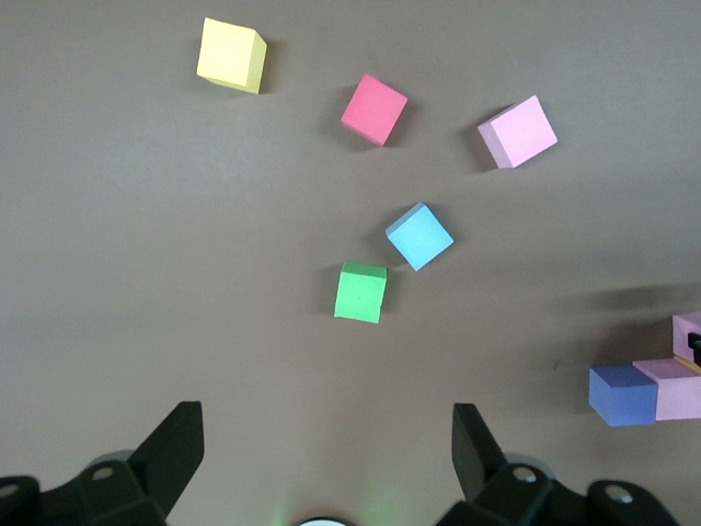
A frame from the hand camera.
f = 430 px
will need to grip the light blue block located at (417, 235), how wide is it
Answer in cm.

about 6.0cm

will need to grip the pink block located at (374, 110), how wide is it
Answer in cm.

about 5.8cm

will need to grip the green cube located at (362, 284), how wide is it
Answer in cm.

about 5.7cm

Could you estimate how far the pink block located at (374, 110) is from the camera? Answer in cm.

about 50.2cm

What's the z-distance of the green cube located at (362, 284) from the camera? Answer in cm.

about 54.9cm

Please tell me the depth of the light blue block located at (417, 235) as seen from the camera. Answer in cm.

about 53.3cm

